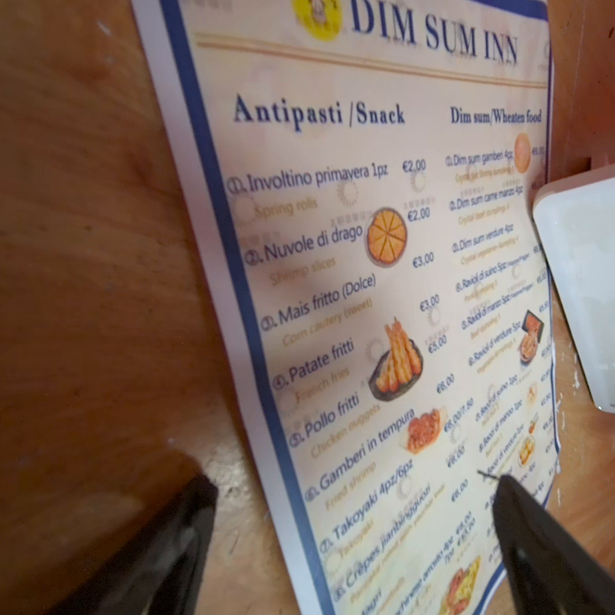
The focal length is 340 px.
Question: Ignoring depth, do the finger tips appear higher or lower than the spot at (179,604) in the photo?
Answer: higher

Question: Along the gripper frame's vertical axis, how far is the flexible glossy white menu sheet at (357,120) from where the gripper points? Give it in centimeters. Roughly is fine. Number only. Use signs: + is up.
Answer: 9

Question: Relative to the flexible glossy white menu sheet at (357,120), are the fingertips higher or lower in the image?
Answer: lower

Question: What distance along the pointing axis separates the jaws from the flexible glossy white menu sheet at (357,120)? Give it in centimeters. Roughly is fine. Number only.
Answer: 6

